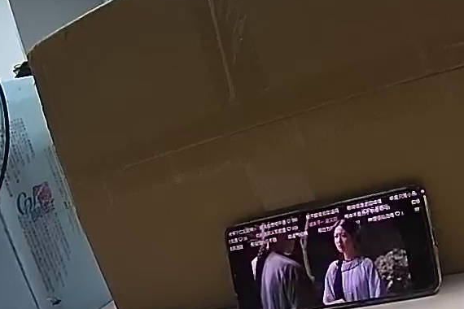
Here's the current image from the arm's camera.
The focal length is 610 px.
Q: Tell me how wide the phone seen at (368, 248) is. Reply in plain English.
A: The real-world width of the phone seen at (368, 248) is close to 7.6 cm.
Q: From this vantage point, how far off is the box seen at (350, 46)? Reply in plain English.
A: In camera coordinates, the box seen at (350, 46) has a depth of 39.6 cm.
